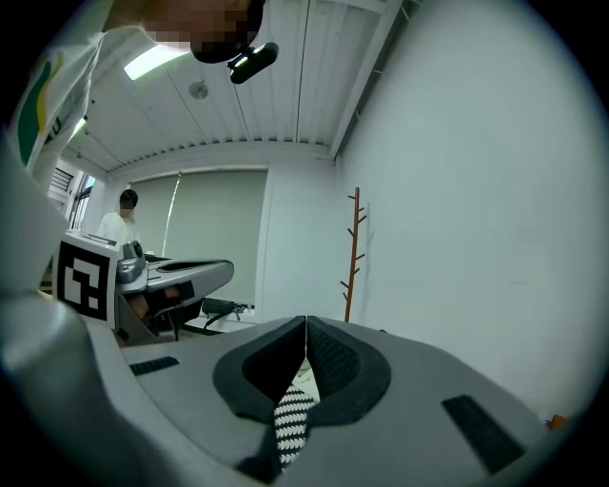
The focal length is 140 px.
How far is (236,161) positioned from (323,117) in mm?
1561

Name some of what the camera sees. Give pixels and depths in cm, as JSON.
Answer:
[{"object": "bare wooden coat stand", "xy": [353, 252], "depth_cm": 111.8}]

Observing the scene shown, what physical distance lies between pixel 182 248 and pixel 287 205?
1.95m

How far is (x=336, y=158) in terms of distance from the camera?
7.273ft

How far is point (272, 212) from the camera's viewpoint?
203.3 centimetres

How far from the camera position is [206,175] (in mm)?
2216

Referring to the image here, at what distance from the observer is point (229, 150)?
2100mm

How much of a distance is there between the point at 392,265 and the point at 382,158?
2.929ft

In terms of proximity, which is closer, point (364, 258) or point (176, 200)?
point (364, 258)

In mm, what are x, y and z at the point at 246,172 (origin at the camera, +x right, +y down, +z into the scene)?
(-1023, -1226, 2252)

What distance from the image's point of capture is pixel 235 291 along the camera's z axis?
6.488ft

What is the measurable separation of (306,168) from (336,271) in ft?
5.46

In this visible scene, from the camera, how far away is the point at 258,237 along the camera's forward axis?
2094 millimetres

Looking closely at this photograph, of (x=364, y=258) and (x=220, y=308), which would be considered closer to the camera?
(x=364, y=258)

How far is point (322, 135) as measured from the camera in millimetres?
2028

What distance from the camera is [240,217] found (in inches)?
83.88

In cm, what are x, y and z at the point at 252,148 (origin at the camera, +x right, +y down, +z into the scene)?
(-91.3, -162.2, 213.1)
